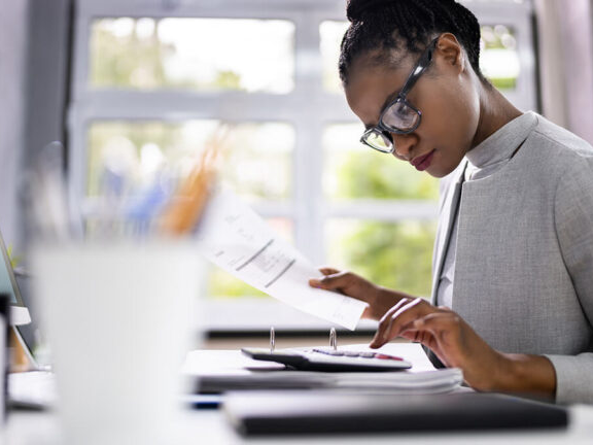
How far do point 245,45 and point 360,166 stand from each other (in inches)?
35.8

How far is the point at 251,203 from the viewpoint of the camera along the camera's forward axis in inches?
122

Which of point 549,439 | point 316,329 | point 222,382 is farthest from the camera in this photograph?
point 316,329

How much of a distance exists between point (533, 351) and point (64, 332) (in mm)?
761

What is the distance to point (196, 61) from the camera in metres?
3.23

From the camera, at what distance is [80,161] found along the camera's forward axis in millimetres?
3109

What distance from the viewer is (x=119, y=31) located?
3.26 m

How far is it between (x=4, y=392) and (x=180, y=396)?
0.15 meters

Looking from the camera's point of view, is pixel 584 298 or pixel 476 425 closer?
pixel 476 425

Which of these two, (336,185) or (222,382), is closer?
(222,382)

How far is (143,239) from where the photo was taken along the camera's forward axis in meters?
0.29

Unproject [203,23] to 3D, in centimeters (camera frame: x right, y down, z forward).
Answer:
(-50, -108, 326)

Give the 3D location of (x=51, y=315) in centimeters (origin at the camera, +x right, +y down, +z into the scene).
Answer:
(-12, 5, 29)

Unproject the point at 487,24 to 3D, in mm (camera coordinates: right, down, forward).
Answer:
(1055, -1095, 3343)

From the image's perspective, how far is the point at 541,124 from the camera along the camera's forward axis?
3.38ft

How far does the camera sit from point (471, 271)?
0.96m

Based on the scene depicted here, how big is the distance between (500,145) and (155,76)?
8.20 ft

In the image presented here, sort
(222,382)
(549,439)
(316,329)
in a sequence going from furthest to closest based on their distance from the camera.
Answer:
1. (316,329)
2. (222,382)
3. (549,439)

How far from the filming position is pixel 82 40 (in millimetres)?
3178

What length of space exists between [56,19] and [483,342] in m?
3.05

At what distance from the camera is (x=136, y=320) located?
0.95 ft

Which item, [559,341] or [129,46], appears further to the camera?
[129,46]

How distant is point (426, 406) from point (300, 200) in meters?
2.75
